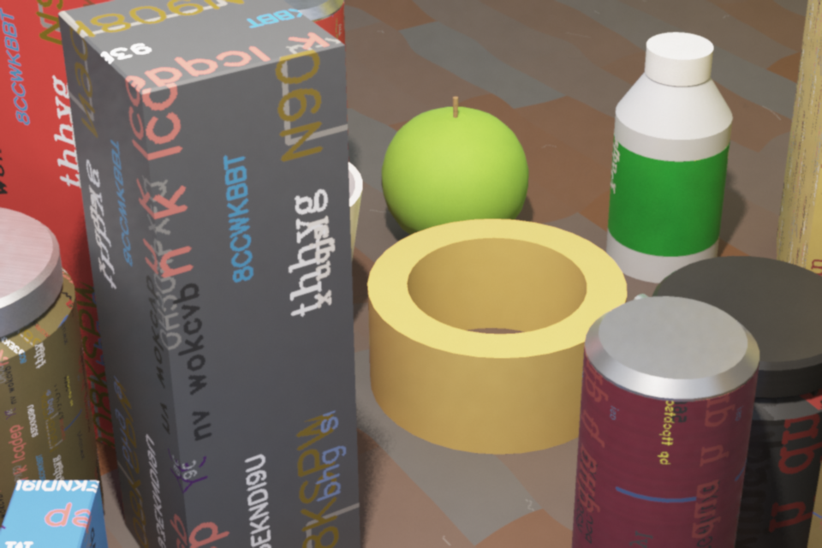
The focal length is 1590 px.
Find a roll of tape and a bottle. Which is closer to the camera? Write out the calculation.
Roll of tape: pixel (480, 370), depth ≈ 62.9 cm
Bottle: pixel (669, 162), depth ≈ 72.6 cm
Comparison: 62.9 < 72.6
Closer: roll of tape
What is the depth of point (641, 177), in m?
0.736
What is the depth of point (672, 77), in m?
0.717
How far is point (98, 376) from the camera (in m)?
0.637
